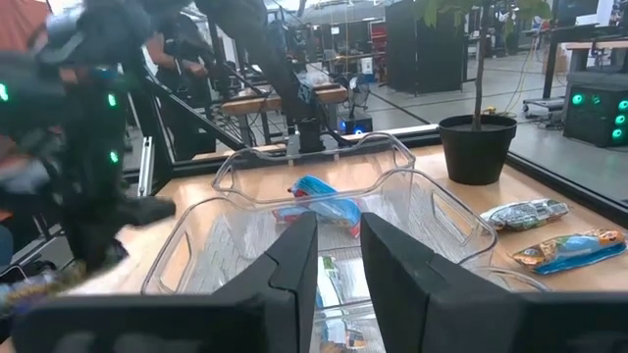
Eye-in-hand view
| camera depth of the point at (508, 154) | 58.8 centimetres |
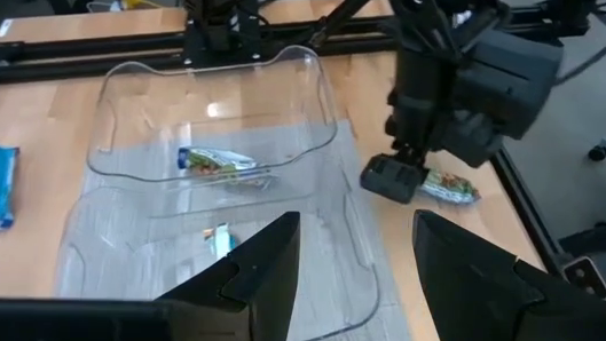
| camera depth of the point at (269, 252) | 7.6 centimetres |
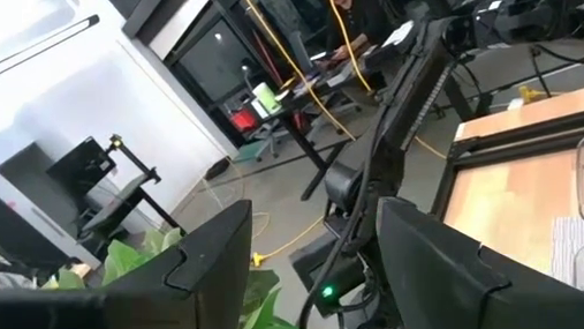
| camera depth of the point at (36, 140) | 398.8 centimetres |
